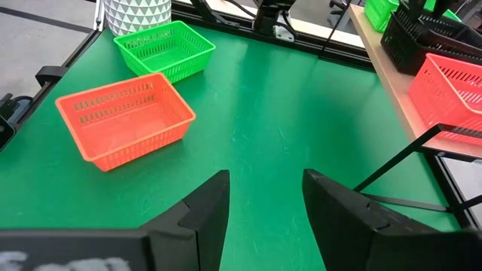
To aim the TCP right at the black basket near x=442, y=37, is that up or down in the image? Answer in JSON.
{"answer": "up"}
Which way is the black basket near x=442, y=37 from the fingertips, left or right, and how far in mm? Answer in JSON. Use signs: + is left.
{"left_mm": -257}
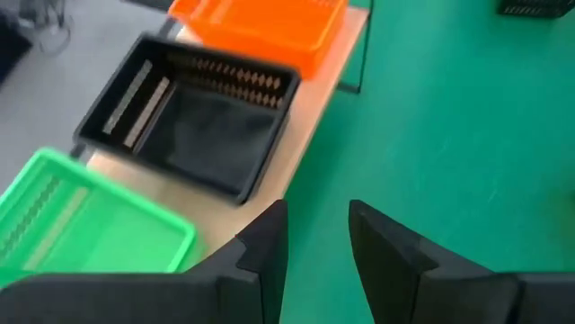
To aim the TCP right at the green basket near x=81, y=226, is that up or down in the image? Answer in JSON.
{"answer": "down"}
Which way is the black basket near x=186, y=115 from the fingertips, left or right, and how far in mm? Answer in JSON. Positive means left.
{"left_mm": 115}
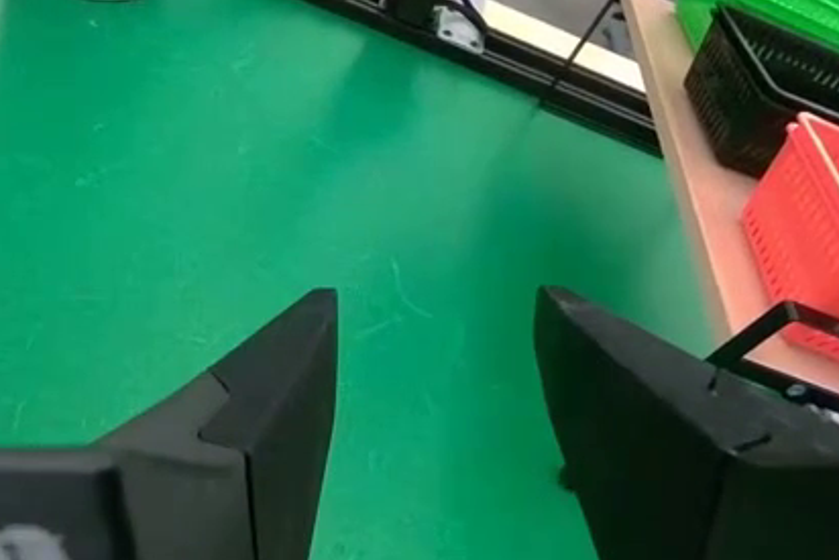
Which way is the black basket near x=764, y=76 from the fingertips, left or right, and how far in mm? Answer in JSON. Count left as positive.
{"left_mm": -206}
